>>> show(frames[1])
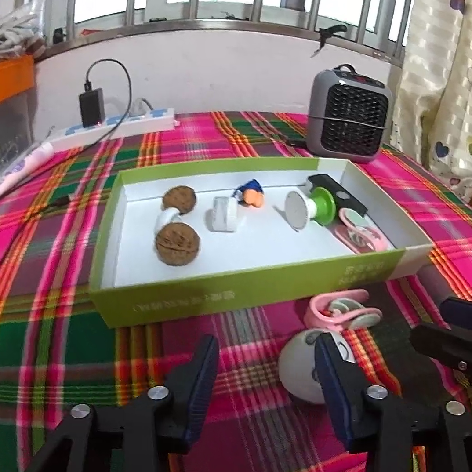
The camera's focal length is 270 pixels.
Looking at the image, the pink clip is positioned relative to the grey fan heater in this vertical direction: down.
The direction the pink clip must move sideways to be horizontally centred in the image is left.
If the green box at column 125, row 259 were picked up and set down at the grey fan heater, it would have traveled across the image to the right.
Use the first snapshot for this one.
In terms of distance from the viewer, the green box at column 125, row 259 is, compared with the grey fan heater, closer.
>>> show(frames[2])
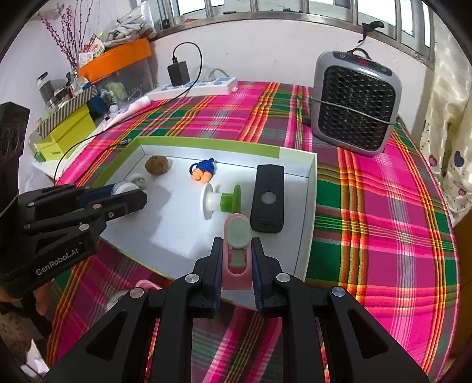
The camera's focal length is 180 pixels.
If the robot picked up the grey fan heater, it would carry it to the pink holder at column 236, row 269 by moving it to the left in the frame.
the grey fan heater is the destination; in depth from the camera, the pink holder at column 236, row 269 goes farther
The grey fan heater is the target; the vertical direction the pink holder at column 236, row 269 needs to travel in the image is up.
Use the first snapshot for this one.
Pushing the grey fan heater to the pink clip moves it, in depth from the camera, closer
